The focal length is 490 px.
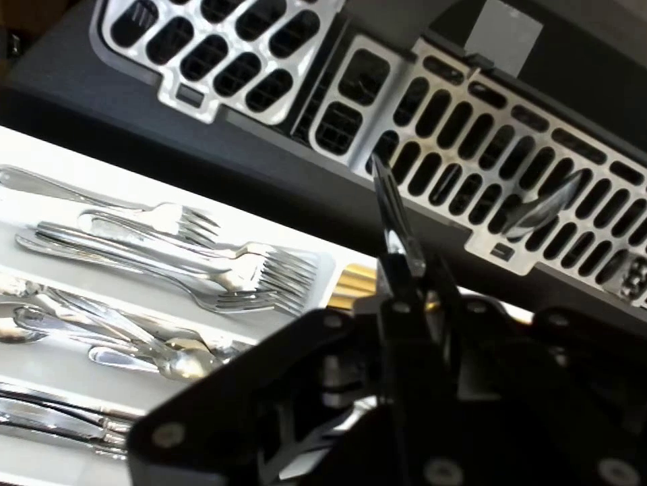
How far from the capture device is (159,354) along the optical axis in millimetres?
417

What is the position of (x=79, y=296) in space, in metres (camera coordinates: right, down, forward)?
(-0.194, 0.043, 0.393)

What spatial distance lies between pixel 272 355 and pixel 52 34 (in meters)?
0.332

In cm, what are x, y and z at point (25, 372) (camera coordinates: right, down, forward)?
(-23.2, 10.1, 38.6)

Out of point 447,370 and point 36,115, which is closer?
point 447,370

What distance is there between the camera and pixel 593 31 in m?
0.368

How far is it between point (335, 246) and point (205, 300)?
0.387 feet

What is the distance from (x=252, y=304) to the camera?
40.1cm

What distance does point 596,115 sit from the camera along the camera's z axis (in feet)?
1.286

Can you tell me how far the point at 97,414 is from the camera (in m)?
0.436

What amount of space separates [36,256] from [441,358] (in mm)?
355

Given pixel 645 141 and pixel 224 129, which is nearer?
pixel 224 129

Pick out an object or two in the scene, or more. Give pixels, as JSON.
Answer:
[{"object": "slim silver utensil", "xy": [393, 209]}]

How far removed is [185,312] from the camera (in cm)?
38.1

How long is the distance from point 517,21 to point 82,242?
36.5cm

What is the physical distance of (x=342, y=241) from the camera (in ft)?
1.336

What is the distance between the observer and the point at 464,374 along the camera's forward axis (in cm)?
11.9

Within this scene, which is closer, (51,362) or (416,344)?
(416,344)
